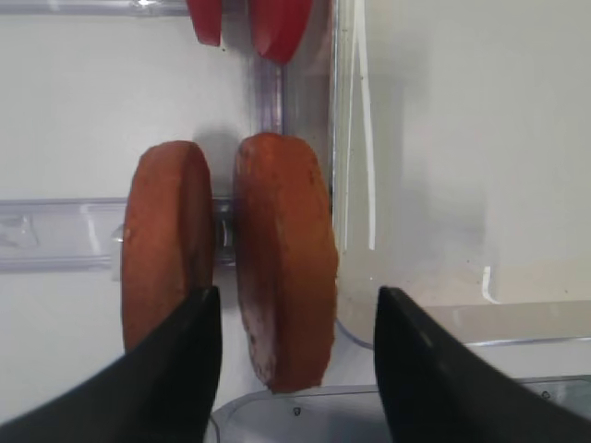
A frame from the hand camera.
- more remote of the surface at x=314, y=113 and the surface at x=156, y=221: the surface at x=314, y=113
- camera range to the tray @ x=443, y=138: 221 mm
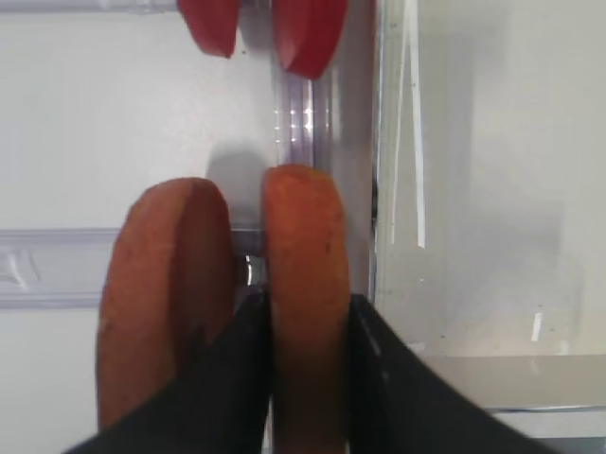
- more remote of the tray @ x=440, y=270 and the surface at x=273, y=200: the tray @ x=440, y=270
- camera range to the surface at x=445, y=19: 169 mm
